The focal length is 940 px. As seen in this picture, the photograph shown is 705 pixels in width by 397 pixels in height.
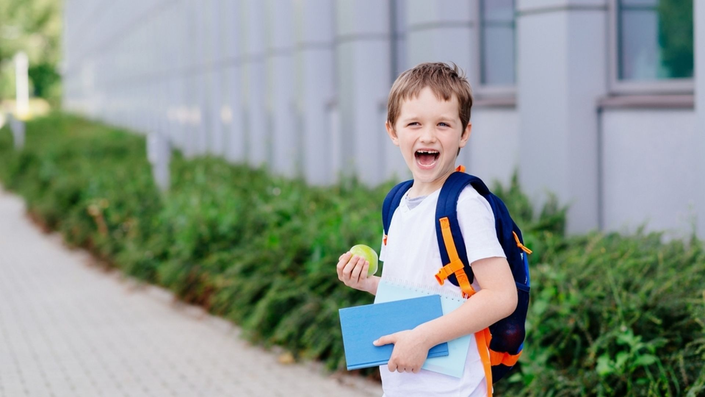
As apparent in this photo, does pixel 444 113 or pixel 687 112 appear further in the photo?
pixel 687 112

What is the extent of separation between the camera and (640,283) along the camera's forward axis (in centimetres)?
481

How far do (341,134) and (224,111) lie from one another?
6857 millimetres

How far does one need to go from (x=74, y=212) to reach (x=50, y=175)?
3.29m

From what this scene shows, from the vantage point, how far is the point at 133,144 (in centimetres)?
2033

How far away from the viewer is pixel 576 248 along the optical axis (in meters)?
5.76

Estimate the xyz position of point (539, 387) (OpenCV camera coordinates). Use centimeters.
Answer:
(91, 92, 457)

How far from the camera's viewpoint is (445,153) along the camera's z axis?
7.93 feet

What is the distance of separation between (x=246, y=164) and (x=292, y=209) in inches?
280

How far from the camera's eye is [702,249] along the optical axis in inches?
207

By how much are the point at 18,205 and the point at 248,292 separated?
14.3 metres

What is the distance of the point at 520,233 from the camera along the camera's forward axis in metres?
2.51

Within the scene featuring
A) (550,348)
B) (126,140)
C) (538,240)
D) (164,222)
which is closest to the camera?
(550,348)

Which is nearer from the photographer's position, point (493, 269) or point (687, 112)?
point (493, 269)

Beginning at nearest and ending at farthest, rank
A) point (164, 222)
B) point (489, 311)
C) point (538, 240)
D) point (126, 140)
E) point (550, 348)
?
point (489, 311), point (550, 348), point (538, 240), point (164, 222), point (126, 140)

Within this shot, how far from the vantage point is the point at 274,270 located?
23.3 ft

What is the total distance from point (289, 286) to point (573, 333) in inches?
101

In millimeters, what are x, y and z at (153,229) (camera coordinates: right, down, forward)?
(-2185, 336, 10281)

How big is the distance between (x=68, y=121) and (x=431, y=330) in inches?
1421

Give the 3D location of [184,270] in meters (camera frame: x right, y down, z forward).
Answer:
(-1.53, 0.65, 8.53)

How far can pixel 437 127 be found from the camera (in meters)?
2.41

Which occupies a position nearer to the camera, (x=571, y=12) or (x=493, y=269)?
(x=493, y=269)

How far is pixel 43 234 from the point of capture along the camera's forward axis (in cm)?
1473
